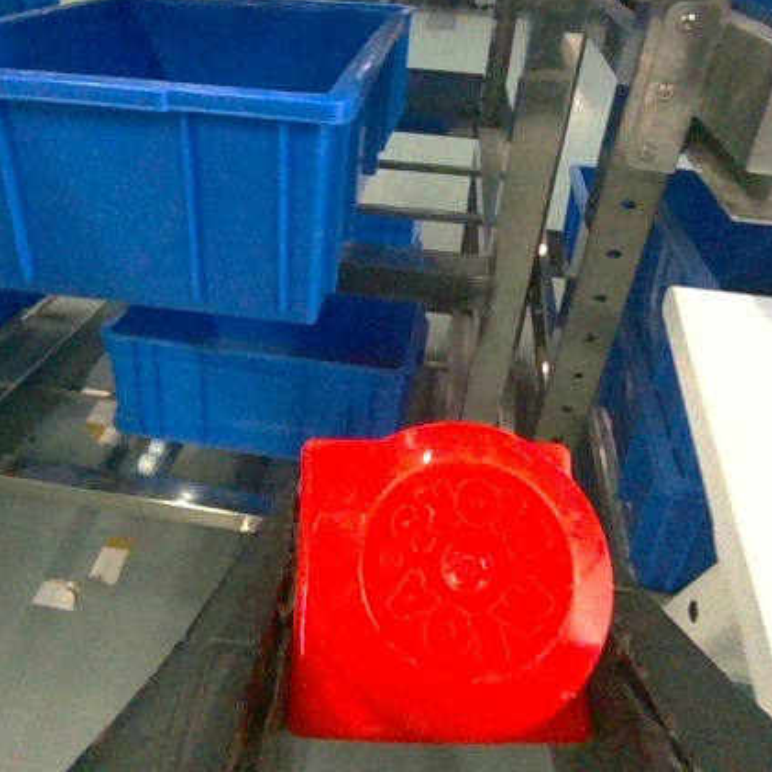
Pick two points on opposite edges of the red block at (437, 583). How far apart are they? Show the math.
True size ~ 3.0 cm
Opposite edges: (297, 575), (610, 593)
Size in the image = sqrt((610 - 297)**2 + (593 - 575)**2) = 314 px
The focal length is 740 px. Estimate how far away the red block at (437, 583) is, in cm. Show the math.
Depth = focal length * true size / size in the image = 740 * 3.0 / 314 = 7.1 cm
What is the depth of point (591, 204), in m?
0.656
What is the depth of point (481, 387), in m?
0.755
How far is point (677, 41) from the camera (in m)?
0.533
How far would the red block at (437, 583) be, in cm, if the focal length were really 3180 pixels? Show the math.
Depth = focal length * true size / size in the image = 3180 * 3.0 / 314 = 30.4 cm
